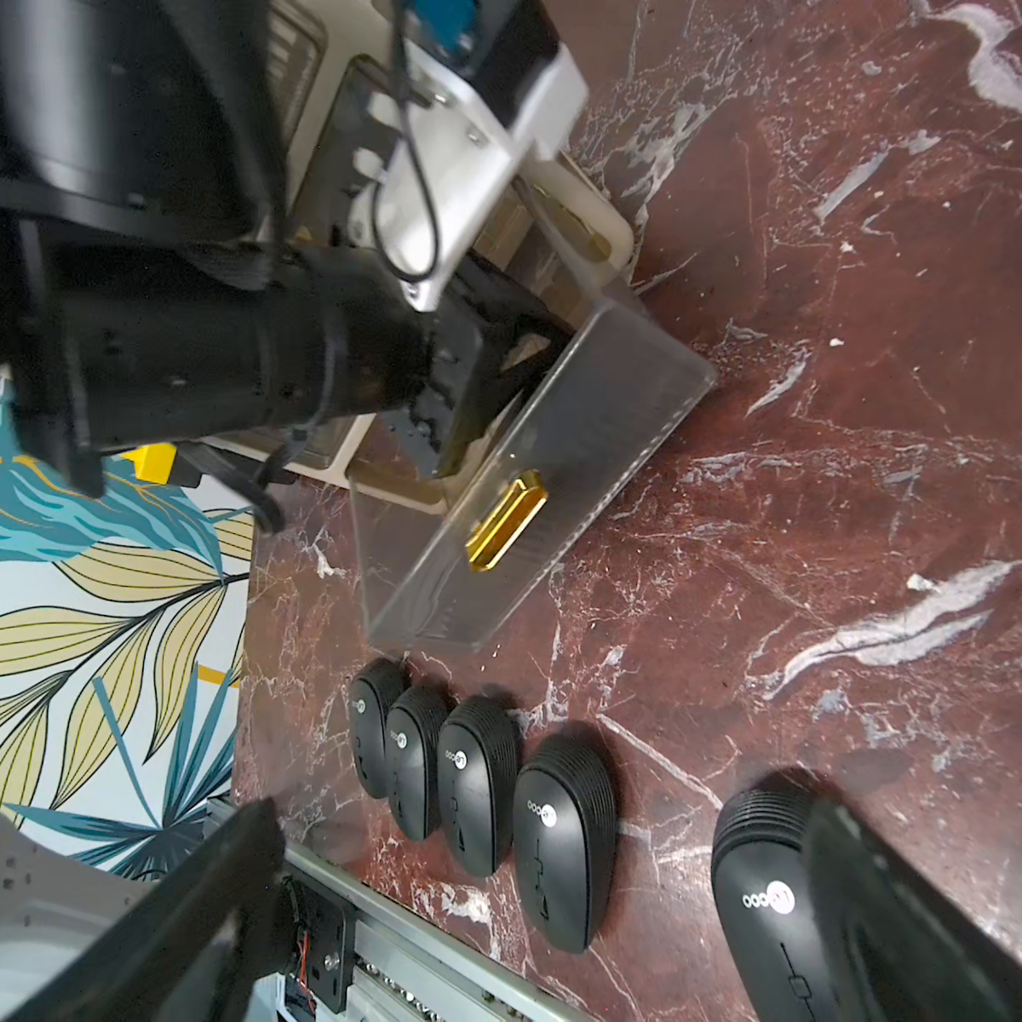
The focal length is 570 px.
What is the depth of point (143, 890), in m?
0.390
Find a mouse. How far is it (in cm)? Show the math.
Location: (565, 814)
Edges: (515, 843), (616, 843)
Size in the image = 616 - 515 = 101 px
True size ≈ 5.6 cm
Distance from the camera = focal length * true size / size in the image = 570 * 5.6 / 101 = 31.6 cm
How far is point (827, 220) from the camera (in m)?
0.263
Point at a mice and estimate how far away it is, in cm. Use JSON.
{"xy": [479, 732], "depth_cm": 35.0}
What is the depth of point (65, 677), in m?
0.677
